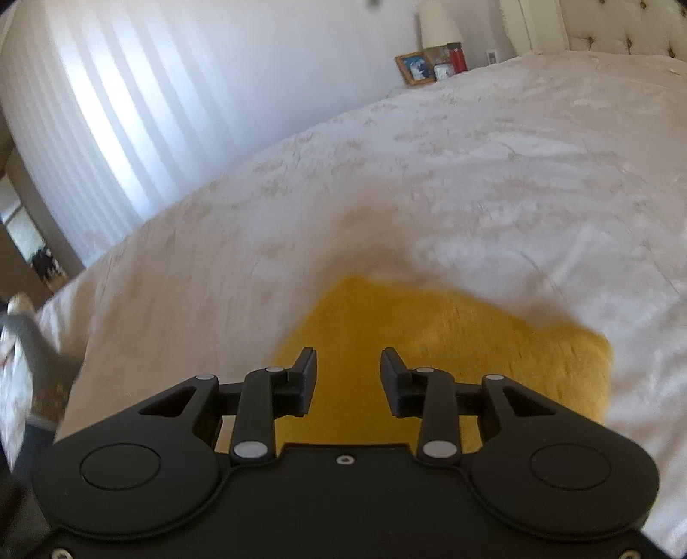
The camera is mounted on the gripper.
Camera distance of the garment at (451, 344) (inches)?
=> In this image, the depth of the garment at (451, 344) is roughly 7 inches.
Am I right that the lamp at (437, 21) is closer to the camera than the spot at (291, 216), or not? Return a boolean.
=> false
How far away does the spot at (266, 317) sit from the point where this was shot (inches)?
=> Seen from the camera, the spot at (266, 317) lies at a depth of 10 inches.
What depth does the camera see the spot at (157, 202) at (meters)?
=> The range from the camera to the spot at (157, 202) is 1.01 meters.
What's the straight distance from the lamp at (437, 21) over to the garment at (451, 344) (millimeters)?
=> The lamp at (437, 21) and the garment at (451, 344) sit about 1375 millimeters from each other.
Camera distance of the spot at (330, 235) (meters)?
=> From the lens, the spot at (330, 235) is about 0.32 meters away.
